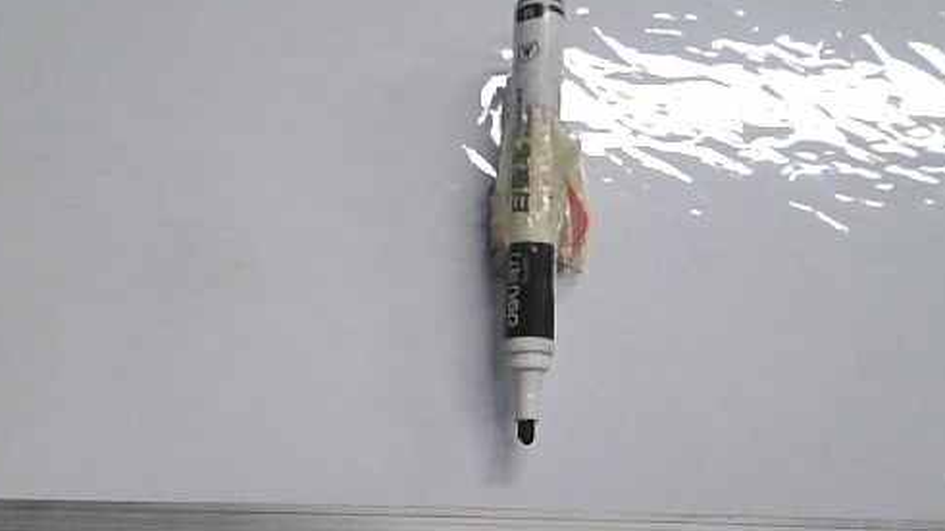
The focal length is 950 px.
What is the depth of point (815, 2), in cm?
32.8
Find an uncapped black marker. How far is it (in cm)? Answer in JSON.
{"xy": [530, 202], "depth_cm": 27.8}
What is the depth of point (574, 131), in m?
0.314
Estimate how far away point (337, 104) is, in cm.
31.3
